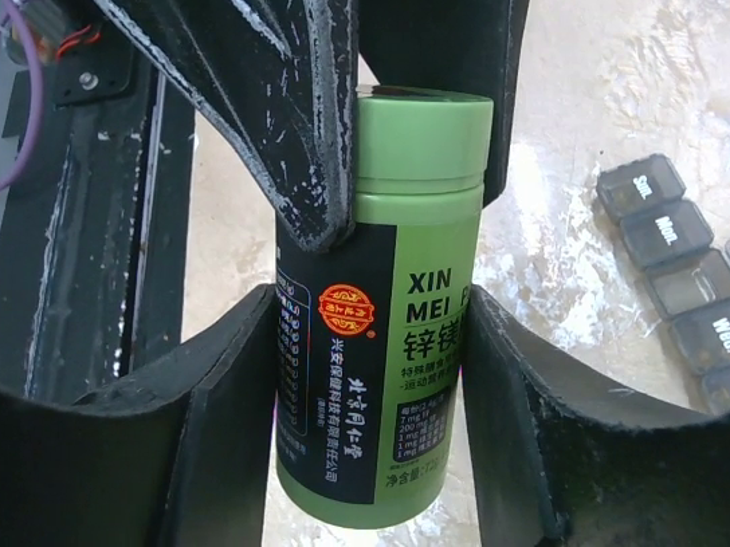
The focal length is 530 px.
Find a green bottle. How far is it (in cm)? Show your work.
Pixel: (373, 309)
Edge pixels: (277, 294), (461, 318)
Apparent size = sqrt((461 - 277)**2 + (318 - 294)**2) = 186 px
Actual size ~ 4.3 cm
Distance from the camera = focal length * actual size / apparent size = 530 * 4.3 / 186 = 12.3 cm
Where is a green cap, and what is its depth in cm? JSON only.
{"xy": [424, 138], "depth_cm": 10.2}
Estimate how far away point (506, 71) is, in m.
0.130
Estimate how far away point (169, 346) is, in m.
0.334
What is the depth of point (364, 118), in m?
0.101
